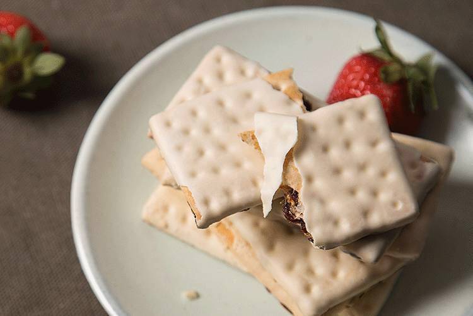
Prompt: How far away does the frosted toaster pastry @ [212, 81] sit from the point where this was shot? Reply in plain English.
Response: Seen from the camera, the frosted toaster pastry @ [212, 81] lies at a depth of 37.5 cm.

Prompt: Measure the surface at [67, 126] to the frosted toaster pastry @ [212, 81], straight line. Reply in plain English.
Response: A straight line from the surface at [67, 126] to the frosted toaster pastry @ [212, 81] would be 9.6 cm long.

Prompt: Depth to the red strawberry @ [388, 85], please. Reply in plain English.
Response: The range from the camera to the red strawberry @ [388, 85] is 39.0 cm.

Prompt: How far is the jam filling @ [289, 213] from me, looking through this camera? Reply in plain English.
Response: Measured from the camera, the jam filling @ [289, 213] is 33.3 cm away.

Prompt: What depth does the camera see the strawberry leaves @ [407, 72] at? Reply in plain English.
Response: In this image, the depth of the strawberry leaves @ [407, 72] is roughly 38.6 cm.

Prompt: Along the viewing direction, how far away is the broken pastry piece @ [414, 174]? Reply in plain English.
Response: The range from the camera to the broken pastry piece @ [414, 174] is 34.3 cm.

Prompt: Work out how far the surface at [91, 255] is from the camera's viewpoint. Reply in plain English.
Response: The camera is separated from the surface at [91, 255] by 38.2 cm.

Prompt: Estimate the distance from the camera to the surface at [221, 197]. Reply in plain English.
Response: The range from the camera to the surface at [221, 197] is 33.1 cm.

